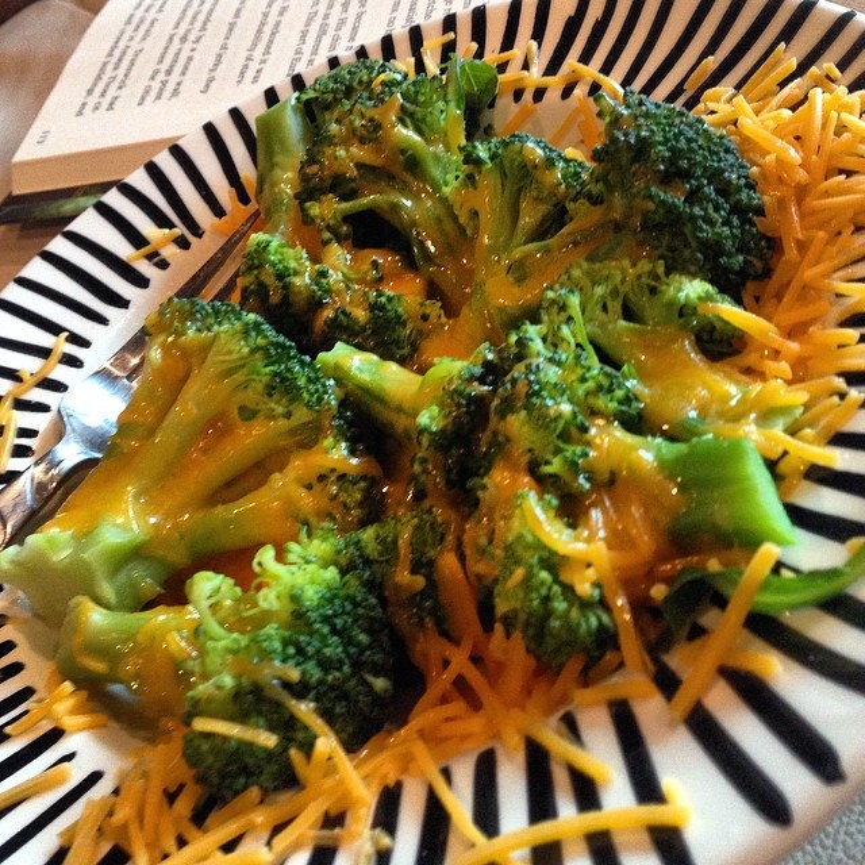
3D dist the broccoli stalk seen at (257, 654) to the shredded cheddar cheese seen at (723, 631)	85 mm
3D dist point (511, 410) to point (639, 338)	36 mm
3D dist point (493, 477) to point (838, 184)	93 mm
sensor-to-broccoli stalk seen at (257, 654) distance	235 mm
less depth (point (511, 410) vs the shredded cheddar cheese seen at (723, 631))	the shredded cheddar cheese seen at (723, 631)
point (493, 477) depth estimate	232 mm
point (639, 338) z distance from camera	251 mm
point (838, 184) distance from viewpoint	254 mm
